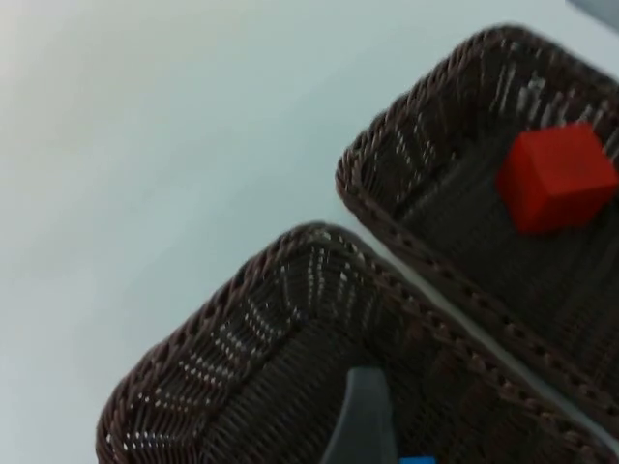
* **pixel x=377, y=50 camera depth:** 19.7 inches
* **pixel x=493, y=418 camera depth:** 13.2 inches
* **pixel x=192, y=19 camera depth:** 20.6 inches
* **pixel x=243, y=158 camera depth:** 18.2 inches
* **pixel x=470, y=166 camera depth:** 17.0 inches
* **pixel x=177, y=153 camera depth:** 18.3 inches
